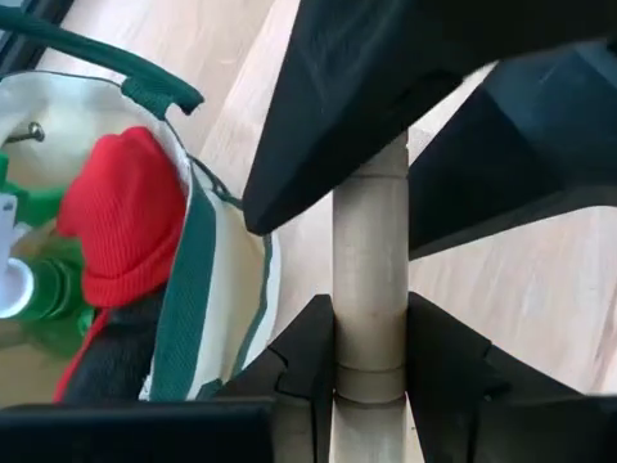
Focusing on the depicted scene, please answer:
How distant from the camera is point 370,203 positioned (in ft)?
0.275

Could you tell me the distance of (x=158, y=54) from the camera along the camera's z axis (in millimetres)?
345

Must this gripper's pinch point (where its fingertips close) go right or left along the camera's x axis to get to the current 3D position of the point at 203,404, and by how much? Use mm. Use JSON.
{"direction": "left", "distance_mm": 23}

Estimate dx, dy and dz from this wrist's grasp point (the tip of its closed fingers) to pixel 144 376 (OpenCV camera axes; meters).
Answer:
(-0.083, 0.041, 0.067)

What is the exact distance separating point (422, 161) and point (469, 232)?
0.022 m

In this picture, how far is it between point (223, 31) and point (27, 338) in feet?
0.875

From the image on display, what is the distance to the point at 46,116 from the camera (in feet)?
0.680

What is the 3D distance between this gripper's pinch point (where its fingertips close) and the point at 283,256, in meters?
0.202

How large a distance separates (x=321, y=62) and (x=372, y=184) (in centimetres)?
2.8

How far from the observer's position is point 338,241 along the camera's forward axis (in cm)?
8.7

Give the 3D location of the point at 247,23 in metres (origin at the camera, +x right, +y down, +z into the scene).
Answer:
(-0.050, -0.172, 0.348)

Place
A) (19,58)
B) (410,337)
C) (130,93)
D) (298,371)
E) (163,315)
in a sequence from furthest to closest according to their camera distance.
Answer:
(19,58) > (130,93) > (163,315) > (410,337) > (298,371)

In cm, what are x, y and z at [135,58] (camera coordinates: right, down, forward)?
(-9.8, -9.9, 24.1)

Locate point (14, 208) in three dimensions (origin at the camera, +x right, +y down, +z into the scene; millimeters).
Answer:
(-119, -9, 172)

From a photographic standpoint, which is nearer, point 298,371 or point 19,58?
point 298,371

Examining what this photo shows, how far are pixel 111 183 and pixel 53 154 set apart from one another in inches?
2.42

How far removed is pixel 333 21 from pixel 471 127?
5.4 cm

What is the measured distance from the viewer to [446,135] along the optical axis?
4.13 inches

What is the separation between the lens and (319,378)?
6.5 centimetres

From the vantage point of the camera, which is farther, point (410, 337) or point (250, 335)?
point (250, 335)

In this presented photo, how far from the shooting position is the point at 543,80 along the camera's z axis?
0.302ft

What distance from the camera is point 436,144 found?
0.106m

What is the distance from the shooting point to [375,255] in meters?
0.084

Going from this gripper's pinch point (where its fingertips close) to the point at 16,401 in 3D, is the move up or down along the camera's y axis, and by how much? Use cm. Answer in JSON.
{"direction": "down", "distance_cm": 5.8}

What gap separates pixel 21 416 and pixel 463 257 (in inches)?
11.83

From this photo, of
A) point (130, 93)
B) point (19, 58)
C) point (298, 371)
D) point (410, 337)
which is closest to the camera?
point (298, 371)

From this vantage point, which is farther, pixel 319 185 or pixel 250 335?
pixel 250 335
